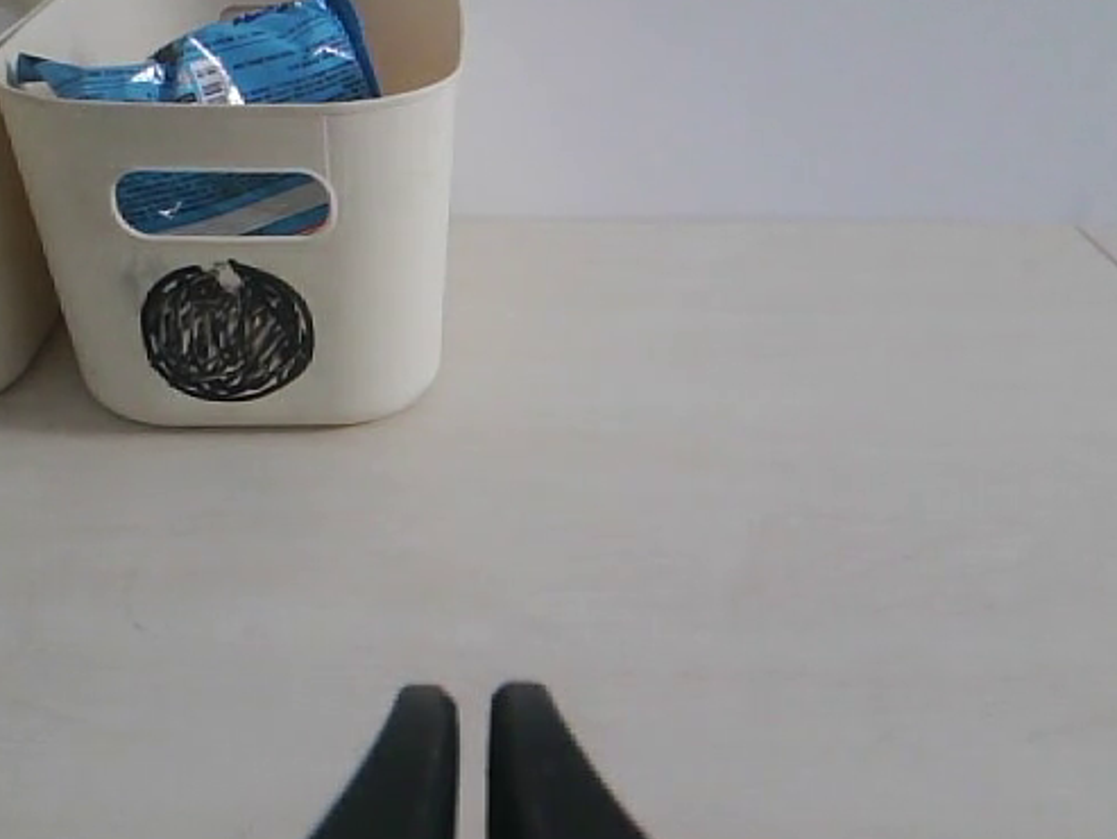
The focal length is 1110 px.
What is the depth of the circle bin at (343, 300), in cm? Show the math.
Actual span ≈ 15.7 cm
Opposite edges: (30, 196), (449, 196)
Apparent span = 449 - 30 = 419 px
Depth = focal length * actual span / apparent span = 1110 * 15.7 / 419 = 41.6 cm
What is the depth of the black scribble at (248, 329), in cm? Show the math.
Actual span ≈ 6.8 cm
Opposite edges: (143, 343), (312, 322)
Apparent span = sqrt((312 - 143)^2 + (343 - 322)^2) = 170 px
Depth = focal length * actual span / apparent span = 1110 * 6.8 / 170 = 44.4 cm
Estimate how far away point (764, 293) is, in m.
0.58
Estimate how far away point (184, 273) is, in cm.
42.4
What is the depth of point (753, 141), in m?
0.64
